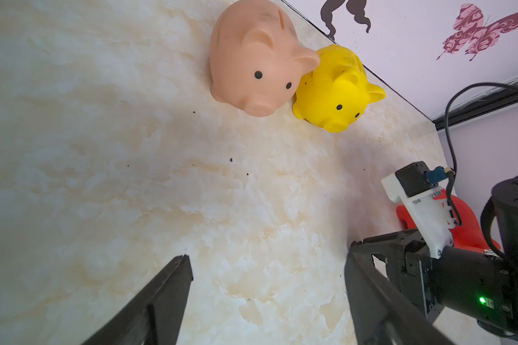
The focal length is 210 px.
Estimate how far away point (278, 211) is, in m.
0.26
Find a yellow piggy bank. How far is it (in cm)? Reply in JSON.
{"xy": [334, 94], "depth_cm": 27.1}
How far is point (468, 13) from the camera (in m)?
0.48
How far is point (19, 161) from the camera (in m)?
0.15
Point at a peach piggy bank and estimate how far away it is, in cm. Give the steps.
Position in the image: (261, 62)
Endpoints: (214, 25), (294, 92)
Span in pixels = √((294 - 214)² + (92 - 25)²) = 104 px
Actual span ≈ 10.5 cm
Depth = focal length · actual span / span in pixels = 210 · 10.5 / 104 = 21.2 cm
